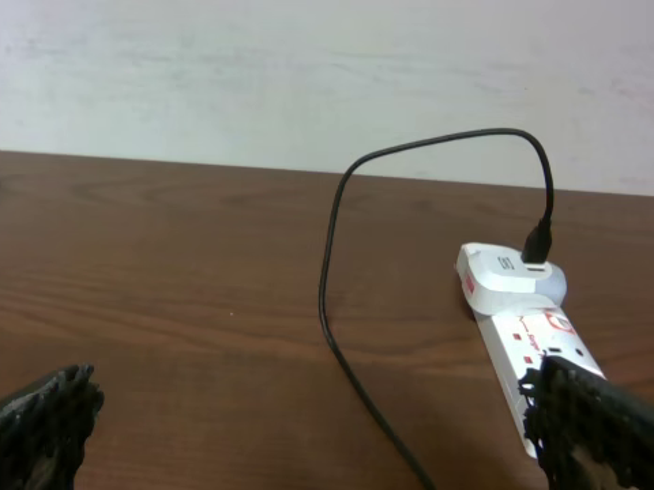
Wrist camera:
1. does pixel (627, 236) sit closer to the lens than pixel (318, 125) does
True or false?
True
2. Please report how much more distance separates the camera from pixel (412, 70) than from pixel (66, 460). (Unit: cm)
46.5 cm
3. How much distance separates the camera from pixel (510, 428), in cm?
28.0 cm
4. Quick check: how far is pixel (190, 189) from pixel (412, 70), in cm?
31.3 cm
